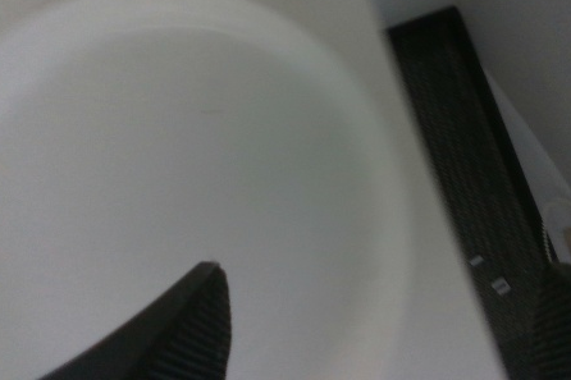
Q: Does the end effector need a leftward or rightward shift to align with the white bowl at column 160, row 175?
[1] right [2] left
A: [2]
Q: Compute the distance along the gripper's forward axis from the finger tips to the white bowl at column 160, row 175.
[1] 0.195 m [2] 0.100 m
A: [2]
